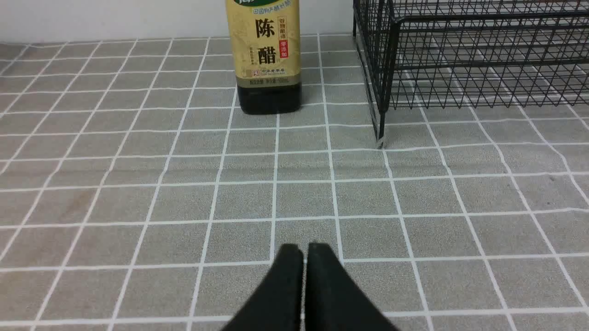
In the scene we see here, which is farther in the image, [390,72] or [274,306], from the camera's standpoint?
[390,72]

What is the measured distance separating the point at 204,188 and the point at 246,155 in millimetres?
52

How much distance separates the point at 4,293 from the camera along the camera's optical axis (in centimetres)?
26.7

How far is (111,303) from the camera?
0.859ft

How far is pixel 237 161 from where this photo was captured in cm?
36.3

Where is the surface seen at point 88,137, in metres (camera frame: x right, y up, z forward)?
(-0.196, 0.032, 0.393)

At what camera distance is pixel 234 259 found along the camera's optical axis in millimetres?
285

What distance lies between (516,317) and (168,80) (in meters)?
0.403

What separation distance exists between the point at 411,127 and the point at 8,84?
0.446 m

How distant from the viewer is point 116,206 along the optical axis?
1.067ft

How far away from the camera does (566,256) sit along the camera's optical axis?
283 mm

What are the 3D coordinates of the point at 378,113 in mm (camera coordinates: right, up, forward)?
(71, 49, 356)

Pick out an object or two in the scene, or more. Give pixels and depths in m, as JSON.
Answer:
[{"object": "tall bottle", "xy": [268, 55], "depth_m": 0.373}]

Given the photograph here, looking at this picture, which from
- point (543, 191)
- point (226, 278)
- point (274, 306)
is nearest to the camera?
point (274, 306)

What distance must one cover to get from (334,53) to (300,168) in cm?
21.9

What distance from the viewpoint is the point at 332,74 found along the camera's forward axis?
0.475 m

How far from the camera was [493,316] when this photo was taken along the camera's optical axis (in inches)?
9.88

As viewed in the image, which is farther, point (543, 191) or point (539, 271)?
point (543, 191)
